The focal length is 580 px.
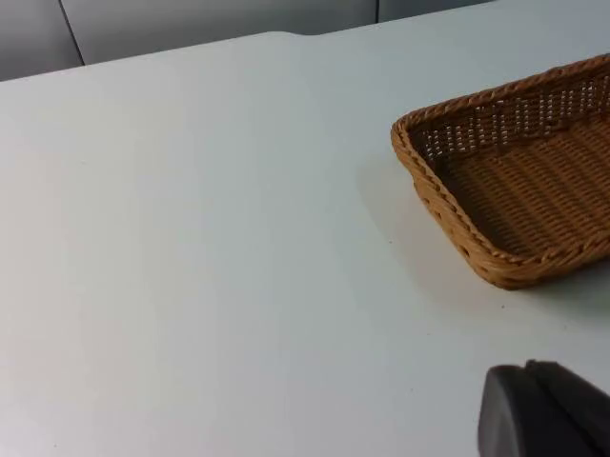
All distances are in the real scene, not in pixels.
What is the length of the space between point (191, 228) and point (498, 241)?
0.908 ft

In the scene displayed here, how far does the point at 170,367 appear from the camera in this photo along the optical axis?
449mm

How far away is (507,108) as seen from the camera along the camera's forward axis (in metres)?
0.57

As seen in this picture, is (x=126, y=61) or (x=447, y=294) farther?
(x=126, y=61)

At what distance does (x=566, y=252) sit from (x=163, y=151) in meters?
0.41

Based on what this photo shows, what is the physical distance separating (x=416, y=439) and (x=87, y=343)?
0.866 feet

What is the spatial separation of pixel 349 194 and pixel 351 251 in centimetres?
7.2

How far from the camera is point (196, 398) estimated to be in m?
0.43

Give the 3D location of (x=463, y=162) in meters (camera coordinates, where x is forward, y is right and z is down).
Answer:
(0.577, 0.152, -0.076)

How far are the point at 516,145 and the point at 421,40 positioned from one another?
0.752 feet

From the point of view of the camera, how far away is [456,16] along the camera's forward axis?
2.536 ft

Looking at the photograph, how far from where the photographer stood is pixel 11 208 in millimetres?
581

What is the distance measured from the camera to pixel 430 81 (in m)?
0.68

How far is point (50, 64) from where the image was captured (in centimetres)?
79.6

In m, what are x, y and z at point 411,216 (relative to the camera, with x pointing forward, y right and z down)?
(0.539, 0.095, -0.021)

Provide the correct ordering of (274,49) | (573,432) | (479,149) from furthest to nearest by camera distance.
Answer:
(274,49) > (479,149) > (573,432)

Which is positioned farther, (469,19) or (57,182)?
(469,19)

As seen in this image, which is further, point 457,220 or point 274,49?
point 274,49

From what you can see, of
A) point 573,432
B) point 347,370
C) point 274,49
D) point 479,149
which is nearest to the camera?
point 573,432

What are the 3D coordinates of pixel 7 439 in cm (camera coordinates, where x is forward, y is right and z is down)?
(41.7, -21.3, 14.2)

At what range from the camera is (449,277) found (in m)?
0.49

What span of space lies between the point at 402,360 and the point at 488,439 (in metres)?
0.33

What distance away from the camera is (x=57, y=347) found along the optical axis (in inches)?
18.40
